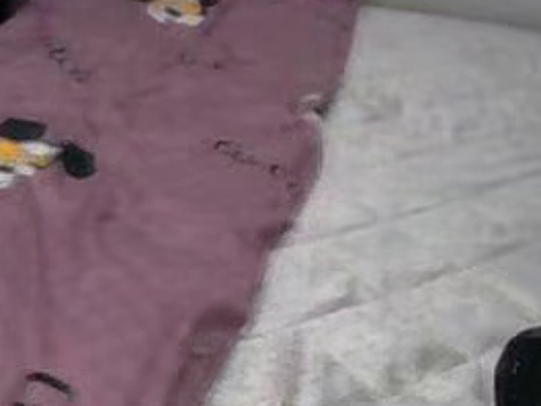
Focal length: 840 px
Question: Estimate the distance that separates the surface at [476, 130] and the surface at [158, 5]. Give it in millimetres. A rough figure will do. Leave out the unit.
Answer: 465

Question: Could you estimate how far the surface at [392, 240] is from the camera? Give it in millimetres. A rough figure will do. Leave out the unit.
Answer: 803

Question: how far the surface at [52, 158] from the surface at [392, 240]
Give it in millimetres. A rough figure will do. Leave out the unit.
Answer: 335

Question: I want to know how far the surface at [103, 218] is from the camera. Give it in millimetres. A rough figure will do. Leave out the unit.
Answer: 721

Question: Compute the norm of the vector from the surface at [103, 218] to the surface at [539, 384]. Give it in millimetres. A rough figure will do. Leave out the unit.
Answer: 651

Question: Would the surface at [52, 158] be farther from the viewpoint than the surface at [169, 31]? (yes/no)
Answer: No

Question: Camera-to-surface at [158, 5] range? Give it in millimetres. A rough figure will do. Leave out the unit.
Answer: 1184

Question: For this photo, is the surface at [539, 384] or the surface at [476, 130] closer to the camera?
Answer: surface at [539, 384]

